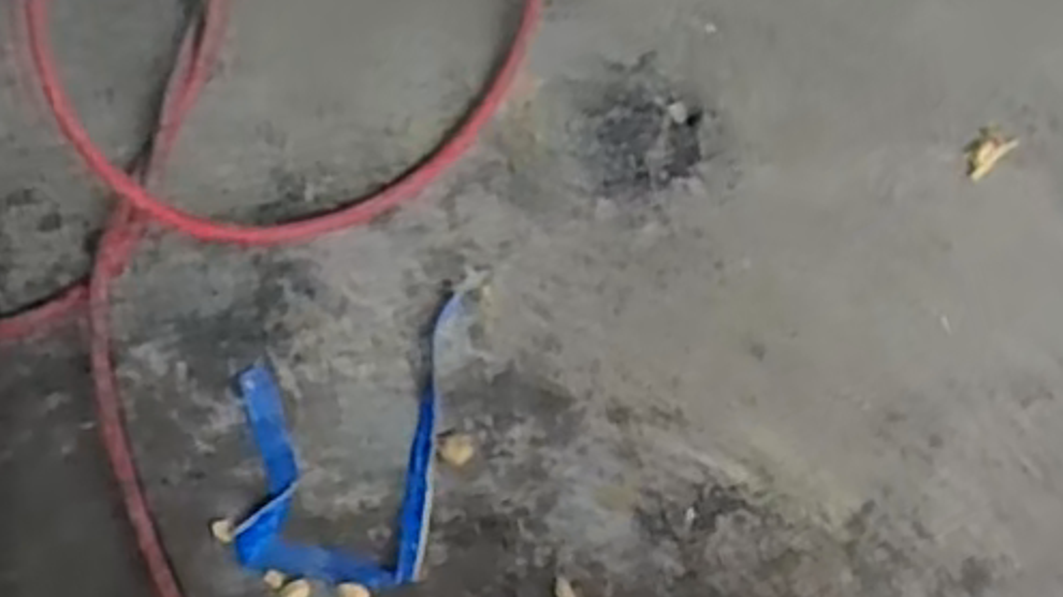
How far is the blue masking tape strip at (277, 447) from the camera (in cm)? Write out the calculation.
Opposite edges: (457, 290), (242, 565)
True size: about 29.0 cm
Apparent size = sqrt((457 - 242)^2 + (565 - 290)^2) = 349 px
Focal length: about 1280 px
Depth = focal length * true size / apparent size = 1280 * 29.0 / 349 = 106.4 cm
